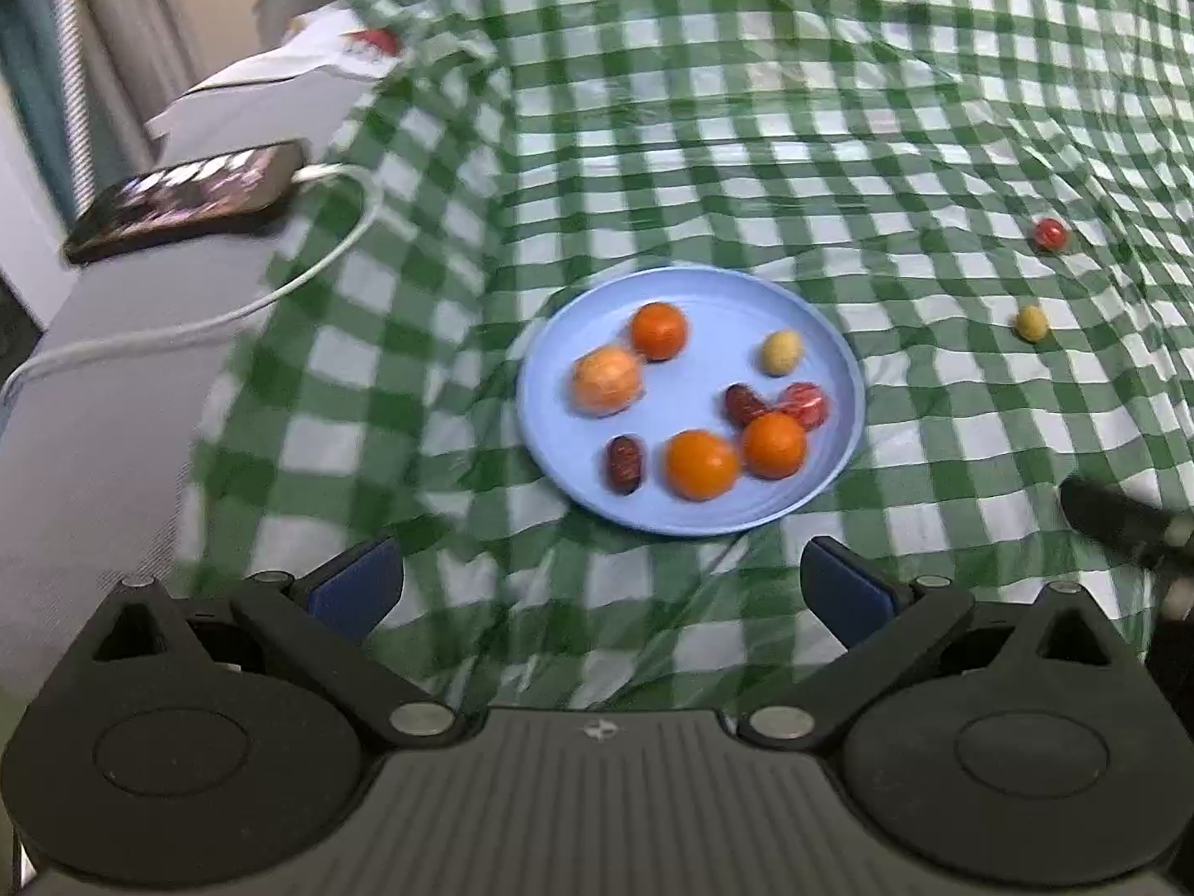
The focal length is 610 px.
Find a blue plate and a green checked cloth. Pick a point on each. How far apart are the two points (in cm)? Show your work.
Blue plate: pixel (837, 344), depth ≈ 36.4 cm
Green checked cloth: pixel (788, 88), depth ≈ 57.5 cm
Gap in the image plane ≈ 29.7 cm
Depth gap = 57.5 − 36.4 = 21.1 cm
Straight-line distance = √(gap in the image plane² + depth gap²) = √(29.7² + 21.1²) = 36.4 cm
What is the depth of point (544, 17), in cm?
54.5
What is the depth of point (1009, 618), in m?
0.078
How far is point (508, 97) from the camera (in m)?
0.575
